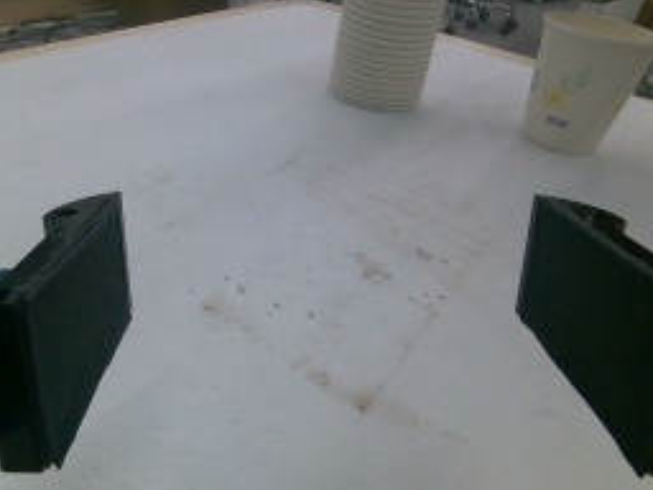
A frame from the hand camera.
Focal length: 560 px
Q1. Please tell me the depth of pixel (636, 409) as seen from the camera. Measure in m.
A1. approximately 0.082 m

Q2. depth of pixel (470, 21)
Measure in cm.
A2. approximately 351.3 cm

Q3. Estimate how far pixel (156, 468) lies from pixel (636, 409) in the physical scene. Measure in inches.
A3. approximately 5.1 in

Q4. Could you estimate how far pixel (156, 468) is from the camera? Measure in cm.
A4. approximately 16.0 cm

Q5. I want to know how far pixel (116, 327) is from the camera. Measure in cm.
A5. approximately 9.6 cm

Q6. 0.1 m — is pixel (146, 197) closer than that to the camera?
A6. no

